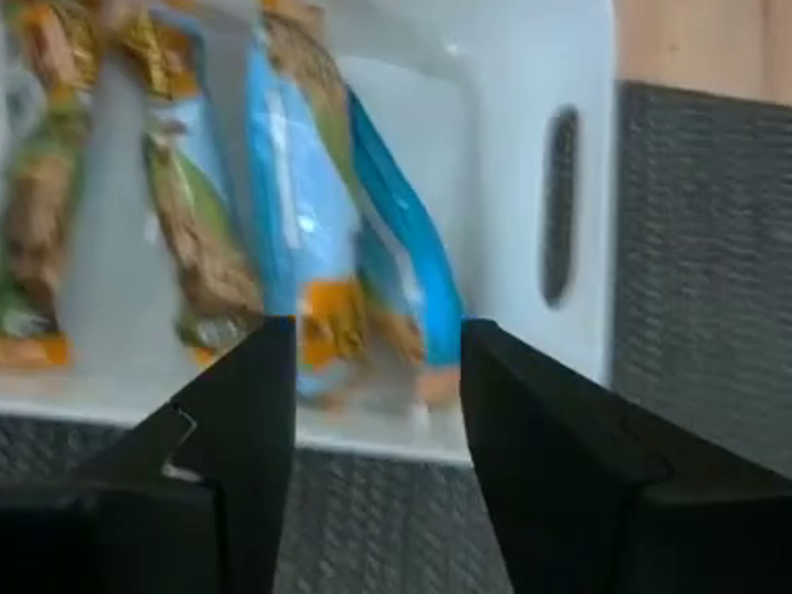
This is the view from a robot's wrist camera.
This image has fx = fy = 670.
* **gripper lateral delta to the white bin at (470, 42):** 40 mm to the right
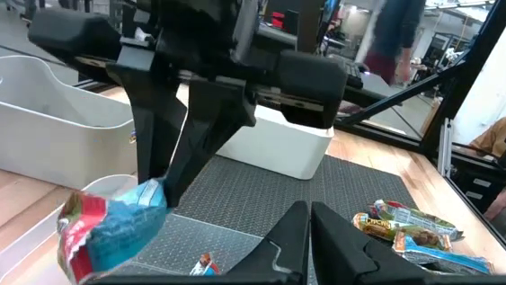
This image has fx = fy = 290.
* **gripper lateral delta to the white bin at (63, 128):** 225 mm to the left
